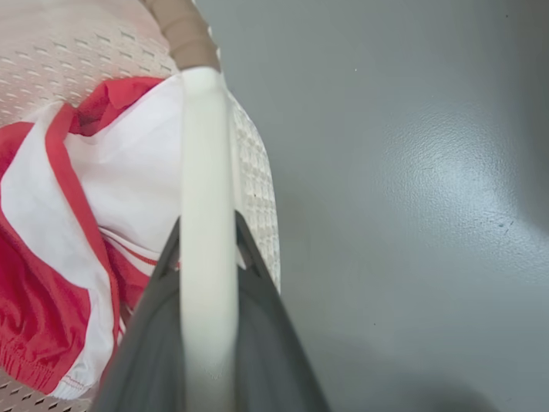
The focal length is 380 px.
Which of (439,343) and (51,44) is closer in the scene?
(51,44)

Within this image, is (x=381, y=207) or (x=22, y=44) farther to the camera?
(x=381, y=207)

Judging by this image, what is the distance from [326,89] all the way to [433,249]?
0.333ft

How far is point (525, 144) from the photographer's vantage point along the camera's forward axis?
20.6 cm

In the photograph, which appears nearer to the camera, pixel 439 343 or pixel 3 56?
pixel 3 56

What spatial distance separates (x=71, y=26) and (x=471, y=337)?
9.40 inches

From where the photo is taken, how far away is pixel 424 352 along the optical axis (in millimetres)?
224

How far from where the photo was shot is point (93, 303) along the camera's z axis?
17.8cm

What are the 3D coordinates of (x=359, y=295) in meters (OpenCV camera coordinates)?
(0.046, 0.050, 0.228)

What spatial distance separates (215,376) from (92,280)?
0.434 ft

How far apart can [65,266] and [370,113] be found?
0.17m

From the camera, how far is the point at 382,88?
0.21 meters

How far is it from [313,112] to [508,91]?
93mm

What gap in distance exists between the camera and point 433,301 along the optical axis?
219 mm

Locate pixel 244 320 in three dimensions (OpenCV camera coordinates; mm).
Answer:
(-5, 19, 64)

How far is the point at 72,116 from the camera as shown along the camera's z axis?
17.6cm

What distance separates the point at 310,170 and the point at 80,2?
15.0 centimetres

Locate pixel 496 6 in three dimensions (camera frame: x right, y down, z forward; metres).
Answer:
(0.110, -0.100, 0.206)

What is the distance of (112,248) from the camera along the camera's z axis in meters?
0.17

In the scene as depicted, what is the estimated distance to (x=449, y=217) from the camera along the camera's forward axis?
210mm

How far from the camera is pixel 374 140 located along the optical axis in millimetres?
213
